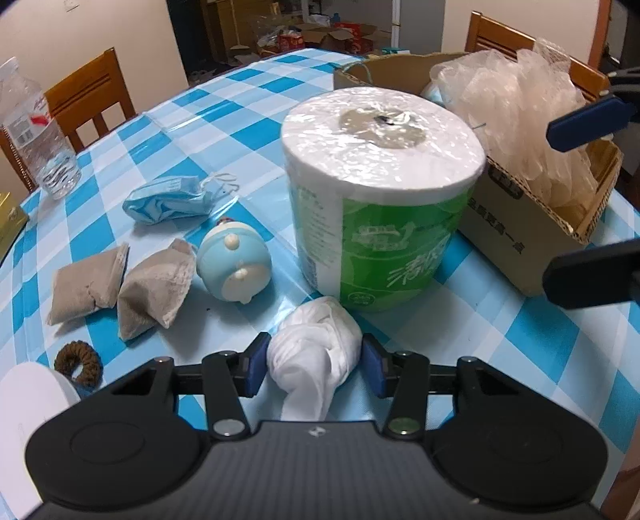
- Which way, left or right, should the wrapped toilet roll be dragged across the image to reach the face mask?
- left
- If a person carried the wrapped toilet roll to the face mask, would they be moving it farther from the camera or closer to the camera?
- farther
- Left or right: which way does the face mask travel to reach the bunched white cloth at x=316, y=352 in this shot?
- right
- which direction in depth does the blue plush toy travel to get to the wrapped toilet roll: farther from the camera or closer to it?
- closer
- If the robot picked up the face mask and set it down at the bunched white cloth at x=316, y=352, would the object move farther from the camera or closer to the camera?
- closer
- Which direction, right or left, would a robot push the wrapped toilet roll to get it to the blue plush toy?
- left
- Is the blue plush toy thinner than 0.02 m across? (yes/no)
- no
